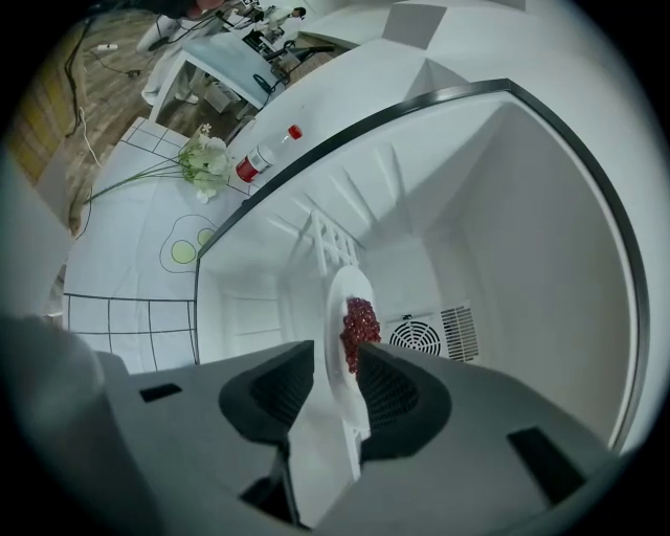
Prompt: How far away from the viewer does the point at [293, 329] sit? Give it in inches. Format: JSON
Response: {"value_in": 11.7}

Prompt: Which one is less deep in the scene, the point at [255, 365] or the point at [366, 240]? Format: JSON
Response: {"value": "point at [255, 365]"}

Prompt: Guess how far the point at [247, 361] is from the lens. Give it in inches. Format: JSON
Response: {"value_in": 2.6}

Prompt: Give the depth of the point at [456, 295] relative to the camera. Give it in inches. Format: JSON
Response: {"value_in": 8.1}

